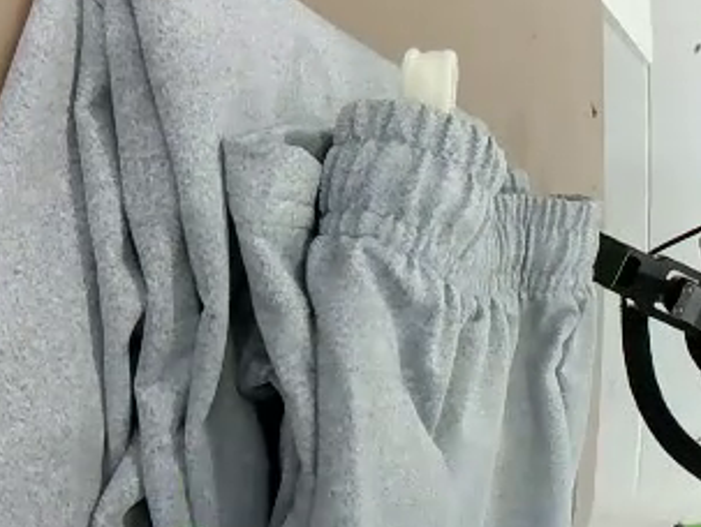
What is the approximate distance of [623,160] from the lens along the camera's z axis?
5.443ft

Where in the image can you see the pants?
[297,458]

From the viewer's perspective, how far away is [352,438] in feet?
0.58

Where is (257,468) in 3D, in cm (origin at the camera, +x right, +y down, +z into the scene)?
(-2.3, 5.0, 19.8)

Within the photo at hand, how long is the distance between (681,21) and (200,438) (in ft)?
5.40

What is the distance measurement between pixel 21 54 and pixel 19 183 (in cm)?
2.6

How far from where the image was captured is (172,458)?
188mm

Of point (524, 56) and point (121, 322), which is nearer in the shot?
point (121, 322)

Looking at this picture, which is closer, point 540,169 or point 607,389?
point 540,169

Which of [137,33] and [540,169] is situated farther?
[540,169]

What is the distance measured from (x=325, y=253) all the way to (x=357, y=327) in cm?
2.0

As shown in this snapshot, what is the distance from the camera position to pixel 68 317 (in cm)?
16.9

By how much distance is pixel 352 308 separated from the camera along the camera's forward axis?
18.6 centimetres

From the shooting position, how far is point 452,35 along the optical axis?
38.2 cm

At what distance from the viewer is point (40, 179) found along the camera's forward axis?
0.528ft

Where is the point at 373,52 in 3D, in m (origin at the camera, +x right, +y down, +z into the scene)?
(0.008, -0.076, 0.296)

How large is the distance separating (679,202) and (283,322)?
1.61 metres

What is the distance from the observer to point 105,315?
179mm
